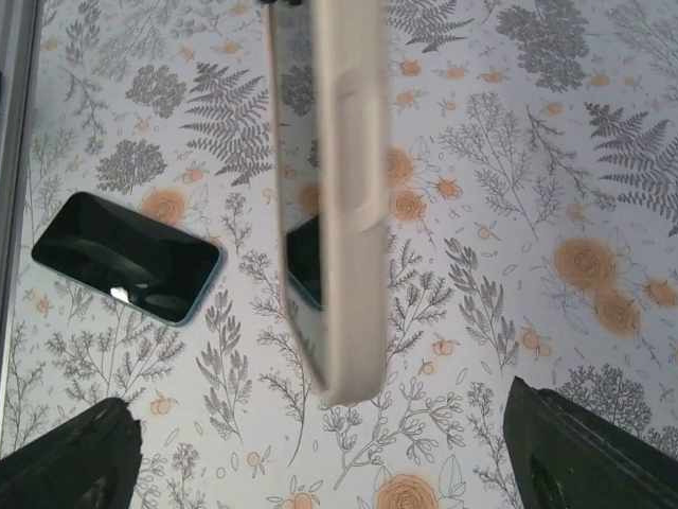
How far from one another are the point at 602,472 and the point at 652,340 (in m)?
0.32

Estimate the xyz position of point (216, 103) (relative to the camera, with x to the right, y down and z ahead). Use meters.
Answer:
(-0.117, -0.143, 0.428)

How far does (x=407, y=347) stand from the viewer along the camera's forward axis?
328mm

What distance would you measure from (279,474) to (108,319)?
173 mm

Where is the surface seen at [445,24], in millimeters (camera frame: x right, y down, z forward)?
(108, -233, 466)

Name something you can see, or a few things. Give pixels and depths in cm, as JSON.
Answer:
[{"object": "cased phone", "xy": [337, 191], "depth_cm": 8.2}]

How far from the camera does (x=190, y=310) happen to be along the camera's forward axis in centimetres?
33.6

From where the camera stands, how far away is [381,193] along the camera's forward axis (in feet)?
0.28

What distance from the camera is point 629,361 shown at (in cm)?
32.1

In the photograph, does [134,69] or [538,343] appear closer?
[538,343]

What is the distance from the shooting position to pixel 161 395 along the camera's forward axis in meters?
0.32

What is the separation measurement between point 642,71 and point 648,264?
203 millimetres

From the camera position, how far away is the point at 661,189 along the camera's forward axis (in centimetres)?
38.0

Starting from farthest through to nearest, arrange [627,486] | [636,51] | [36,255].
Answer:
1. [636,51]
2. [36,255]
3. [627,486]

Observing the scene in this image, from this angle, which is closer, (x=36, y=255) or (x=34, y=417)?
(x=34, y=417)

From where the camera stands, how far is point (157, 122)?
1.378ft

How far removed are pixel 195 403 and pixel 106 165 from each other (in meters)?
0.23

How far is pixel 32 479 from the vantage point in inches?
2.44
